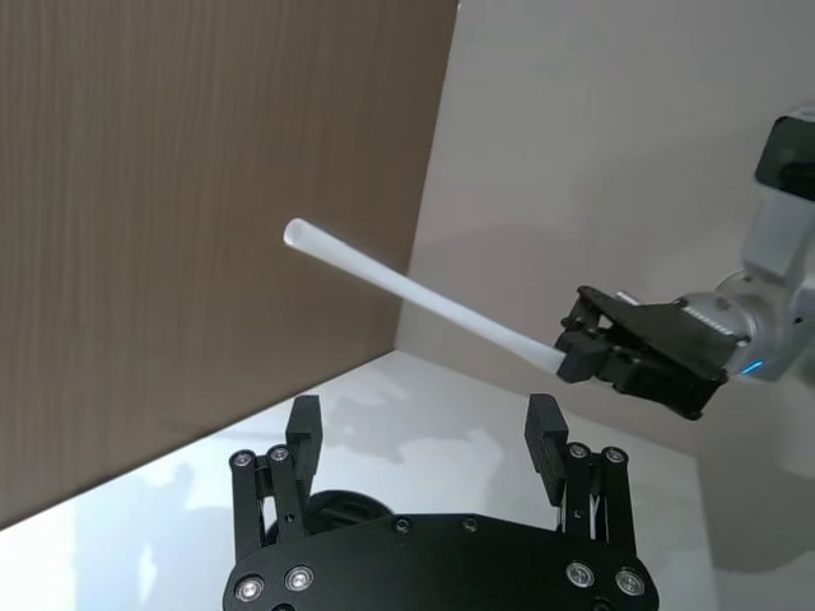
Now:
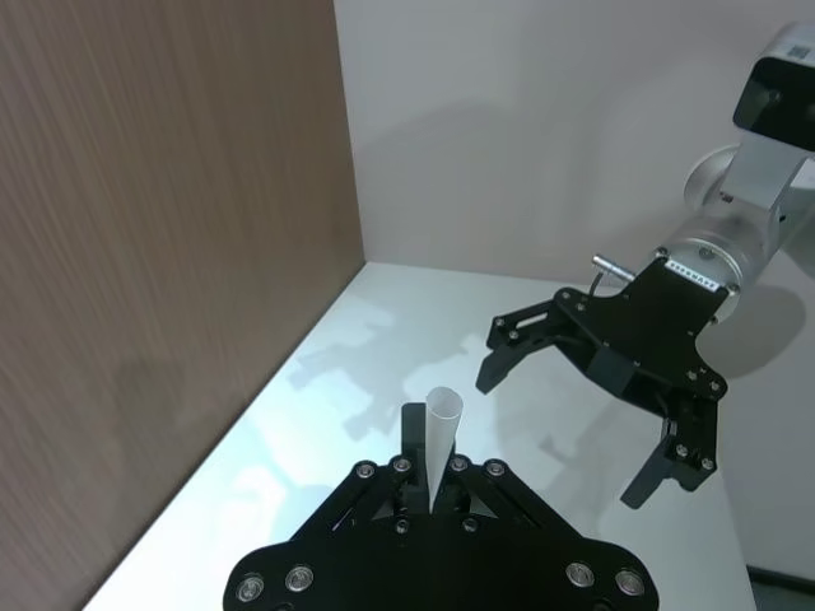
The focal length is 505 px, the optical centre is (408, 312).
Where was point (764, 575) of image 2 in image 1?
out of view
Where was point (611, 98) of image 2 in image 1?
[655, 250]
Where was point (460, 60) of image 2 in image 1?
[529, 189]
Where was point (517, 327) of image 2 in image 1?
moved
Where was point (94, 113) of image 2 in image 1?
[238, 97]
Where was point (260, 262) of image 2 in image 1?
[307, 289]
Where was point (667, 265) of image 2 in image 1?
[684, 309]
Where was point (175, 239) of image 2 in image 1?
[250, 225]
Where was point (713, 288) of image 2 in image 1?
[726, 333]
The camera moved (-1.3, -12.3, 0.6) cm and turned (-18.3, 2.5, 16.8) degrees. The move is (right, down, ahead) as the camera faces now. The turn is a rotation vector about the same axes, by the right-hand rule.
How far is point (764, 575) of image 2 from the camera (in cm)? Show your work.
Same point in image 1: out of view, so can't triangulate
Depth by eye ≈ 106.6 cm
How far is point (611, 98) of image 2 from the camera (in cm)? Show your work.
Same point in image 1: (655, 250)
Lens distortion: small
Without the rotation = (655, 250) rotated by (18.3, -2.5, -16.8) degrees = (600, 2)
Disparity in y = 2 − 98 = -96 px
Pixels from centre = 2 − 312 = -310 px
Depth = (focal length × move down − pixels from centre × move ahead) / disparity = (505 × (-12.3) − (-310) × 0.6) / (-96) = (-6211.5 − (-186)) / (-96) = -6025.5 / (-96) = 62.8 cm
